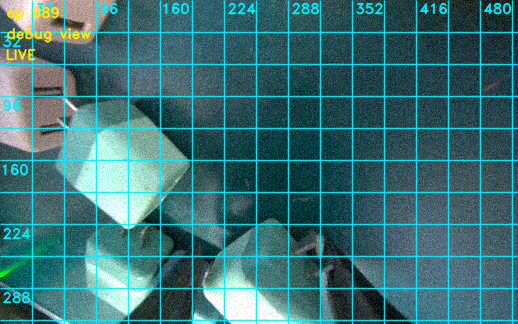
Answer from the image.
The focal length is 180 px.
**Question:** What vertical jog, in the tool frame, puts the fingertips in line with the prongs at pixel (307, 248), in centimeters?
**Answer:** up by 1.5 cm

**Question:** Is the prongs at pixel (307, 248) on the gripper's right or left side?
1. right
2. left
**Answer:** 1

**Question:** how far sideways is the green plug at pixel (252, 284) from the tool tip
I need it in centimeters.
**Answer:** left by 0.7 cm

